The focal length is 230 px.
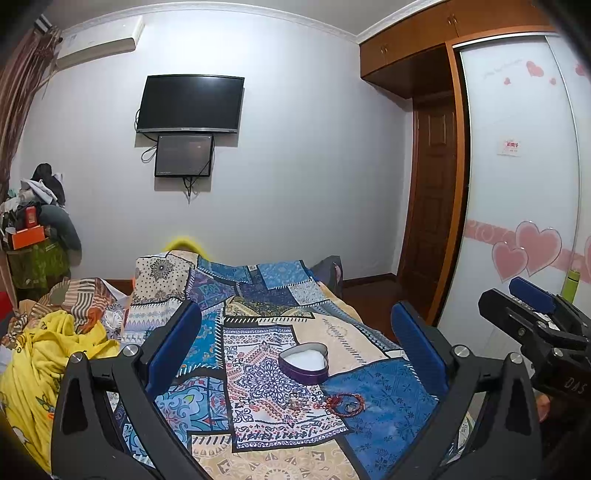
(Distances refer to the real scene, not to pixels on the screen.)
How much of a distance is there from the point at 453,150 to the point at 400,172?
65.9 centimetres

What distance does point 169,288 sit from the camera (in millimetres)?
647

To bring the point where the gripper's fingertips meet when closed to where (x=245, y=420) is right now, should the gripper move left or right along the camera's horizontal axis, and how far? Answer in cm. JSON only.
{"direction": "left", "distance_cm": 7.1}

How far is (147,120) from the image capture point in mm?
1123

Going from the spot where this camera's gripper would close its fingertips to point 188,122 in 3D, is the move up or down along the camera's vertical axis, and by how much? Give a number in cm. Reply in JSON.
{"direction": "up", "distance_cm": 80.3}

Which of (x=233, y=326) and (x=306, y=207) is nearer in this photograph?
(x=233, y=326)

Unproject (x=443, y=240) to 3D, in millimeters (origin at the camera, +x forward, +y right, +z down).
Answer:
(1723, 1315, 22)

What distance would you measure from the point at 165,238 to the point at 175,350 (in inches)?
63.63

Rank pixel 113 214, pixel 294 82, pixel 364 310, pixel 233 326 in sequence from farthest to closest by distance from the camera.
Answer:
pixel 364 310 > pixel 294 82 > pixel 113 214 > pixel 233 326

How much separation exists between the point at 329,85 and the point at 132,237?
77.93 inches

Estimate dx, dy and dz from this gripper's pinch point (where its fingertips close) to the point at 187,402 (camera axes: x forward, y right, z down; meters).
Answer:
(0.110, -0.161, 0.208)

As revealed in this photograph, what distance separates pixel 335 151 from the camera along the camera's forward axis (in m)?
1.784

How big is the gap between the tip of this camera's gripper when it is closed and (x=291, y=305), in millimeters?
711

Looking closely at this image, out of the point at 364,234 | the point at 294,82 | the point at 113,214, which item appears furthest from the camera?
the point at 364,234

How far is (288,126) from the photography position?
5.200ft

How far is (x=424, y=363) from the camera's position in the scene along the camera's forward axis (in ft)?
0.233

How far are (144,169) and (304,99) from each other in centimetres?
131.8

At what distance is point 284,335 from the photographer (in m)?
0.505

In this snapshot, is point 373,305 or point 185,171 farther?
point 373,305

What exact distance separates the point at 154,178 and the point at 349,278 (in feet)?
6.216

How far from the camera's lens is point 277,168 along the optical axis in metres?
1.637

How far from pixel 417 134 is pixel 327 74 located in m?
1.092

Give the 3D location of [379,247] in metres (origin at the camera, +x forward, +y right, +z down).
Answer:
(2.226, 0.853, 0.101)

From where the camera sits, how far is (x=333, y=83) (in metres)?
1.621

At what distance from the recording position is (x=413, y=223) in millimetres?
2080

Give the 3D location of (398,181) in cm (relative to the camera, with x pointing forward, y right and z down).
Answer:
(213.1, 105.2, -58.4)
